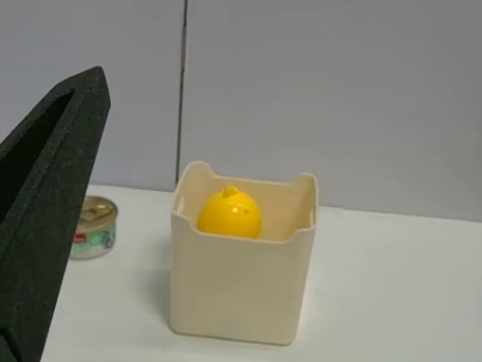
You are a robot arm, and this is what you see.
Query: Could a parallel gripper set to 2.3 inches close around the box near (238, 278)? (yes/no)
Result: No
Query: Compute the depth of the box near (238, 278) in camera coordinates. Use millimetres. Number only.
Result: 497
